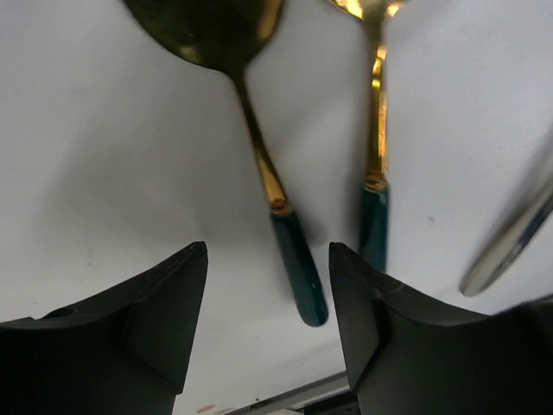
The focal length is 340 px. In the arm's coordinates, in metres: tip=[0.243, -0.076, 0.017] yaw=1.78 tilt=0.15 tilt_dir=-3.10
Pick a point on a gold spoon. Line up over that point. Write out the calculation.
Gold spoon: pixel (218, 35)
Where the gripper would land: (265, 240)
Error right in the picture ≈ -0.009 m
Error up in the picture ≈ 0.087 m
Picture right, in the arm's axes = (cos(yaw), sin(yaw)) = (cos(1.78), sin(1.78)) = (-0.208, 0.978)
Picture up, in the arm's axes = (-sin(yaw), cos(yaw)) = (-0.978, -0.208)
Move = error right × picture right + error up × picture up = -0.009 × (-0.208, 0.978) + 0.087 × (-0.978, -0.208) = (-0.083, -0.027) m
Goal = tip + move = (0.243, -0.076) + (-0.083, -0.027) = (0.160, -0.103) m
Distance to move = √((-0.083)² + (-0.027)²) = 0.087 m
Already lined up (within 0.02 m)? 0.087 ≥ 0.02, so no
